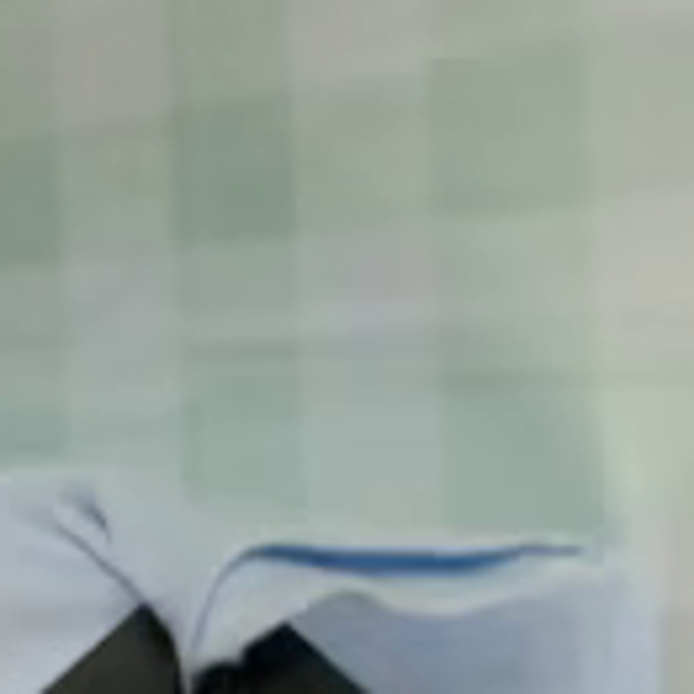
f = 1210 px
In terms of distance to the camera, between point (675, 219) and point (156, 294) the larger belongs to point (156, 294).
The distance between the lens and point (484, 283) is 32 centimeters.
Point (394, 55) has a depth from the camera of 33 centimeters.
